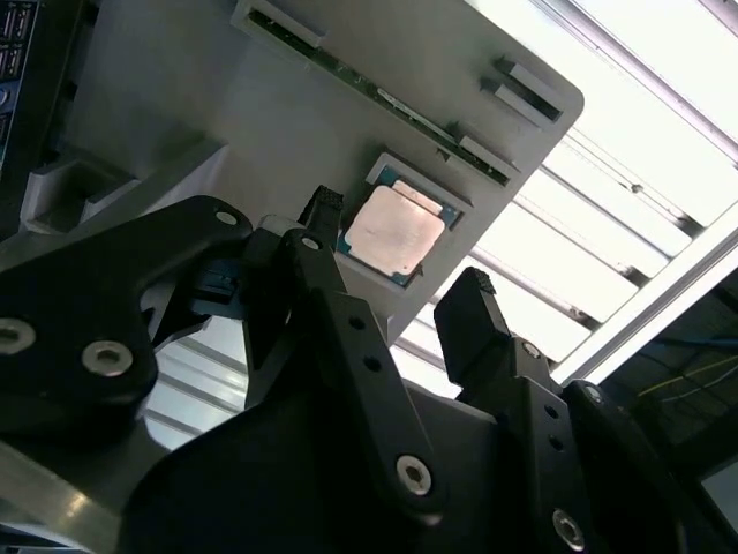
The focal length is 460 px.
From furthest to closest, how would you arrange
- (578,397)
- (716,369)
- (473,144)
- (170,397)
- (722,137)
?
(716,369) → (170,397) → (722,137) → (473,144) → (578,397)

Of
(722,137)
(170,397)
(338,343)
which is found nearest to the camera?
(338,343)

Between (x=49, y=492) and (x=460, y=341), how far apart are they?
0.360 ft

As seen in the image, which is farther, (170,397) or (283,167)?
(170,397)

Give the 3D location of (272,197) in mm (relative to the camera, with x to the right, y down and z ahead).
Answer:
(-51, -41, 248)

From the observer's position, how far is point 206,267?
101 millimetres

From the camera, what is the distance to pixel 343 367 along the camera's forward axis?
3.03 inches

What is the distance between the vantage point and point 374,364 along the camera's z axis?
83mm

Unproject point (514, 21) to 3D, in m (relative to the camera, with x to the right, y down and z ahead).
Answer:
(0.068, -0.117, 0.210)

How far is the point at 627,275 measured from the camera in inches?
10.92

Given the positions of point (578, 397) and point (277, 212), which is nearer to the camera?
point (578, 397)

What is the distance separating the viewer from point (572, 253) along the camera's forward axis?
0.883 ft

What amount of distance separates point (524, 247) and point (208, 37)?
19.9 cm

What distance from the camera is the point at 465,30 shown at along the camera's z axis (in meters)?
0.21

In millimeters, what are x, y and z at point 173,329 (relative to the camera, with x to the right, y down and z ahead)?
(-42, 12, 99)

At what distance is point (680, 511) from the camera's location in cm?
8.6

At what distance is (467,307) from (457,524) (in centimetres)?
8.6

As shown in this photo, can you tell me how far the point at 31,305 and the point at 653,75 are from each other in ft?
0.87

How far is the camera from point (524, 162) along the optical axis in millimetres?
236

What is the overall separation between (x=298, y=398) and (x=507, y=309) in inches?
9.22

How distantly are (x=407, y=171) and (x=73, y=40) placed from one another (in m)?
0.17

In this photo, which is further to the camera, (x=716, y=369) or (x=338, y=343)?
(x=716, y=369)

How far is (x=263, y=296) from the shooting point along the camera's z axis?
0.359ft
